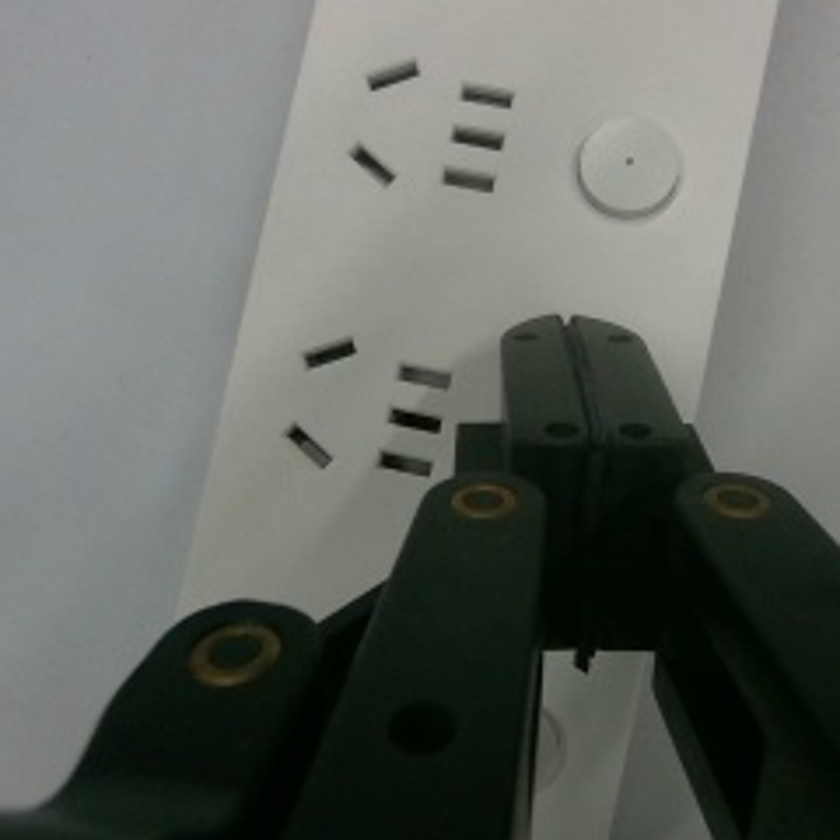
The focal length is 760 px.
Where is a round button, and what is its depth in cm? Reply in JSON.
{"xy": [631, 166], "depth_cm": 11.2}
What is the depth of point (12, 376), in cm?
14.7
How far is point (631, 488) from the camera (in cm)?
8.1
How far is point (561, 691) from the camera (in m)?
0.099
